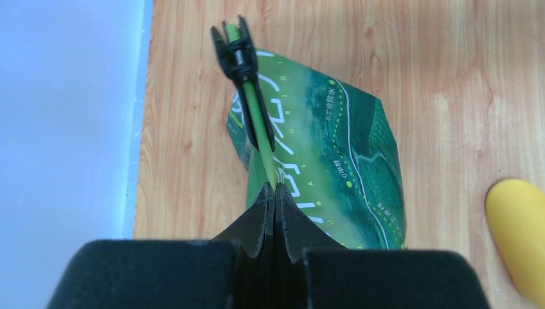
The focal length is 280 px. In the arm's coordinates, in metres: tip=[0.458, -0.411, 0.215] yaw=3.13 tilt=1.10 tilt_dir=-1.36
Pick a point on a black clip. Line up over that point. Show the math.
Black clip: at (235, 53)
Going straight down, the gripper lands at: (337, 197)
Offset right in the picture ≈ -0.018 m
Offset up in the picture ≈ 0.075 m
Picture right, in the arm's axes = (cos(yaw), sin(yaw)) = (cos(3.13), sin(3.13)) = (-1.000, 0.012)
Picture up, in the arm's axes = (-sin(yaw), cos(yaw)) = (-0.012, -1.000)
Move = offset right × picture right + offset up × picture up = -0.018 × (-1.000, 0.012) + 0.075 × (-0.012, -1.000) = (0.017, -0.075) m
Goal = tip + move = (0.458, -0.411) + (0.017, -0.075) = (0.475, -0.486) m
Length of the move = √(0.017² + (-0.075)²) = 0.077 m
Lined up already (within 0.02 m)? 0.077 ≥ 0.02, so no
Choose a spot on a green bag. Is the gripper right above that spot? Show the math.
Green bag: at (335, 151)
Going straight down, the gripper lands at: (337, 197)
Offset right in the picture ≈ 0.022 m
Offset up in the picture ≈ 0.030 m
Picture right, in the arm's axes = (cos(yaw), sin(yaw)) = (cos(3.13), sin(3.13)) = (-1.000, 0.012)
Picture up, in the arm's axes = (-sin(yaw), cos(yaw)) = (-0.012, -1.000)
Move = offset right × picture right + offset up × picture up = 0.022 × (-1.000, 0.012) + 0.030 × (-0.012, -1.000) = (-0.022, -0.030) m
Goal = tip + move = (0.458, -0.411) + (-0.022, -0.030) = (0.436, -0.441) m
Length of the move = √((-0.022)² + (-0.030)²) = 0.037 m
Lined up (within 0.02 m)? 0.037 ≥ 0.02, so no
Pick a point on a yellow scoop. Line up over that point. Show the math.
Yellow scoop: at (515, 199)
Going straight down, the gripper lands at: (337, 197)
Offset right in the picture ≈ 0.166 m
Offset up in the picture ≈ -0.001 m
Picture right, in the arm's axes = (cos(yaw), sin(yaw)) = (cos(3.13), sin(3.13)) = (-1.000, 0.012)
Picture up, in the arm's axes = (-sin(yaw), cos(yaw)) = (-0.012, -1.000)
Move = offset right × picture right + offset up × picture up = 0.166 × (-1.000, 0.012) + (-0.001) × (-0.012, -1.000) = (-0.166, 0.003) m
Goal = tip + move = (0.458, -0.411) + (-0.166, 0.003) = (0.292, -0.408) m
Length of the move = √((-0.166)² + 0.003²) = 0.166 m
Lined up already (within 0.02 m)? 0.166 ≥ 0.02, so no
